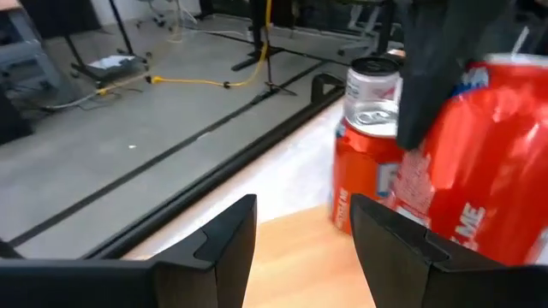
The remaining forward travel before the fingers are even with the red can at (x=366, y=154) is 9.9 cm.
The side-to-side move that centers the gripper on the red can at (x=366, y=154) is 5.7 cm right.
